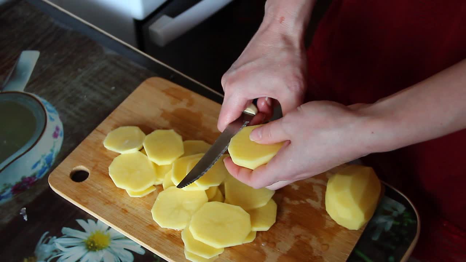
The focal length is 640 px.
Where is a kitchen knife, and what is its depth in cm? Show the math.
Position in the image: (219, 146)
Endpoints: (181, 187), (255, 106)
Apparent size = √((255 − 181)² + (187 − 106)²) = 110 px
Physical size ≈ 11.3 cm
Depth = focal length × physical size / apparent size = 640 × 11.3 / 110 = 65.7 cm
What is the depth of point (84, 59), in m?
0.808
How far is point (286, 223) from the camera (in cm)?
68.5
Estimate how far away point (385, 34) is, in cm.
69.1
